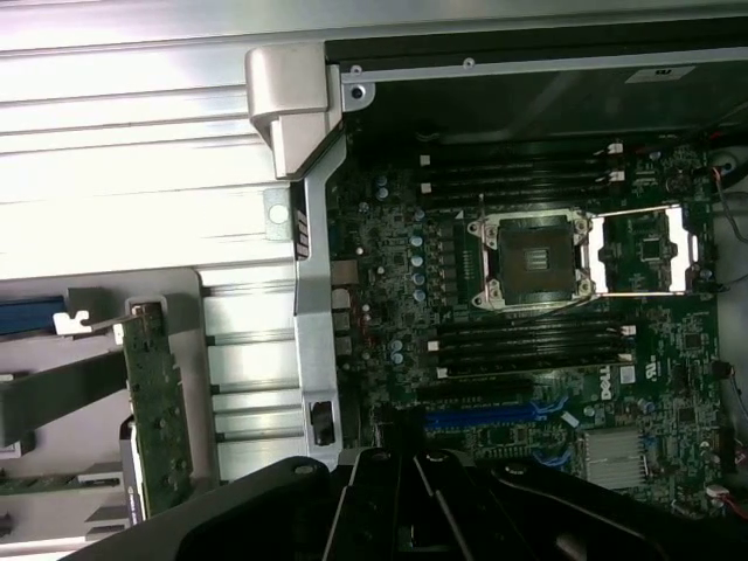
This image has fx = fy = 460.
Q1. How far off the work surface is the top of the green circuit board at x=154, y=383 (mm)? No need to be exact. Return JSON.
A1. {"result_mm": 81}

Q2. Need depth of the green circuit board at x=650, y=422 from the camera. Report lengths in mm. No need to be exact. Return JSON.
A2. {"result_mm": 359}

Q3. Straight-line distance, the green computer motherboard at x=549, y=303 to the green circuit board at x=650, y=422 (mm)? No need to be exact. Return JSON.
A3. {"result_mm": 125}

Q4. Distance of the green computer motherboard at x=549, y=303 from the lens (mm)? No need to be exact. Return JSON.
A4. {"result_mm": 353}

